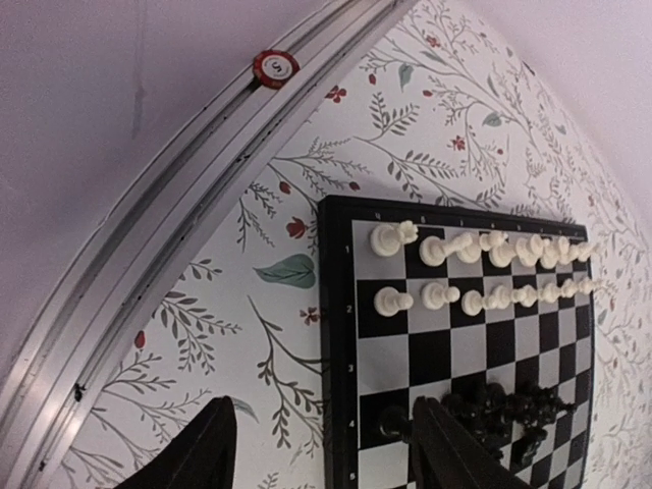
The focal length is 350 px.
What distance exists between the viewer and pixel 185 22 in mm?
137

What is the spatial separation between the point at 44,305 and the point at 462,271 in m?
0.247

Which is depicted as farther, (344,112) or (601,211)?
(601,211)

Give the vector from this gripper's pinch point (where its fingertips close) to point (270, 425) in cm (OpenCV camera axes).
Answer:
(-2.9, 5.0, 7.7)

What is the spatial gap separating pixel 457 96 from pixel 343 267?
0.194 metres

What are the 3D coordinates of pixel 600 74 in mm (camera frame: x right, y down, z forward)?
(332, -197, 291)

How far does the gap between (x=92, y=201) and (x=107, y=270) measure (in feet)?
0.131

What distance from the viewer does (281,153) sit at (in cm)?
20.3

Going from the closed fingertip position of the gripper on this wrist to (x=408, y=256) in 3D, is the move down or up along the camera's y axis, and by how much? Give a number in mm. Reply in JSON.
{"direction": "up", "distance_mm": 42}

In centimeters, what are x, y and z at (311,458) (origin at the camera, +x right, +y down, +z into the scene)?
(-0.7, 12.6, 17.3)

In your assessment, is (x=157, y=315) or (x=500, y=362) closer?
(x=157, y=315)

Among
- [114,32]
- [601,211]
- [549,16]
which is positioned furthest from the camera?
[601,211]

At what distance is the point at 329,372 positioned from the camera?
17.4 centimetres

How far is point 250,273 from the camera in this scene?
0.183 metres

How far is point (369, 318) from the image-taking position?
183 mm

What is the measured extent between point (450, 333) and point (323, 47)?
0.773 ft

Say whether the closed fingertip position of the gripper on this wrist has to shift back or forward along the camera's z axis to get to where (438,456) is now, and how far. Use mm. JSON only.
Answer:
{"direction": "back", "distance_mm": 30}

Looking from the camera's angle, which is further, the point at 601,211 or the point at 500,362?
the point at 601,211

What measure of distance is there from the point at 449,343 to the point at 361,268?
2.99 inches

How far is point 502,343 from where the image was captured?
213 millimetres

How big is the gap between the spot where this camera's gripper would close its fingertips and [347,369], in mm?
84

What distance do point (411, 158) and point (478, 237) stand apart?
0.237 ft

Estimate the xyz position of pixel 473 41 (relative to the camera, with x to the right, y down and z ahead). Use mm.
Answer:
(157, -207, 300)

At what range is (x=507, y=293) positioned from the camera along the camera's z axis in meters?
0.212

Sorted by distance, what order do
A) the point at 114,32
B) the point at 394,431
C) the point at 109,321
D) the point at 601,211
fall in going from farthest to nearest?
the point at 601,211 → the point at 394,431 → the point at 109,321 → the point at 114,32

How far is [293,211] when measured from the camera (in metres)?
0.199

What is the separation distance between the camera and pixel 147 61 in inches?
5.20
